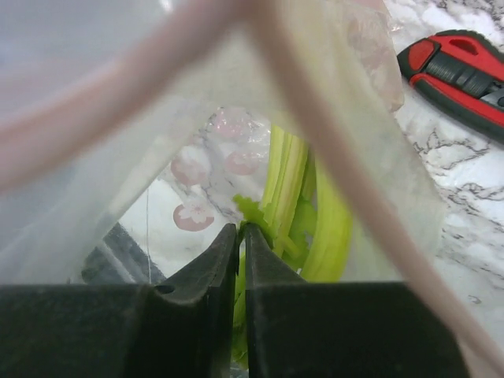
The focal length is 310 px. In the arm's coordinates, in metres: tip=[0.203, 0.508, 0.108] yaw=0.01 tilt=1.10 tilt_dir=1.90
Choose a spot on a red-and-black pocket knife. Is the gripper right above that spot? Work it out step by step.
Red-and-black pocket knife: at (453, 67)
Going straight down, the gripper lands at: (308, 231)
Offset right in the image ≈ 0.097 m
Offset up in the image ≈ 0.089 m
Image right, in the arm's axes = (cos(yaw), sin(yaw)) = (cos(0.01), sin(0.01)) = (1.000, 0.010)
Image up, in the arm's axes = (-sin(yaw), cos(yaw)) = (-0.010, 1.000)
Move = offset right * image right + offset up * image up = 0.097 * (1.000, 0.010) + 0.089 * (-0.010, 1.000) = (0.096, 0.090) m
New position = tip + move = (0.203, 0.508) + (0.096, 0.090) = (0.299, 0.598) m
Distance to move = sqrt(0.096^2 + 0.090^2) = 0.132 m
Lined up (within 0.02 m)? 0.132 >= 0.02, so no
